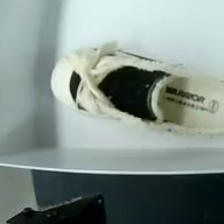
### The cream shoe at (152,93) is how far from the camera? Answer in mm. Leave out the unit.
258

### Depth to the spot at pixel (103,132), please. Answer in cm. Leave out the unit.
36.6

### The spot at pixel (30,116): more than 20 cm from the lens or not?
Yes

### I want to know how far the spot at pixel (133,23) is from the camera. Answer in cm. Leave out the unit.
35.1

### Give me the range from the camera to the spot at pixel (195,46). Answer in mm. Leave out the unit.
323

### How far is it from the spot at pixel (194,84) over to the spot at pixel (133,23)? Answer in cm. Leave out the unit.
13.3

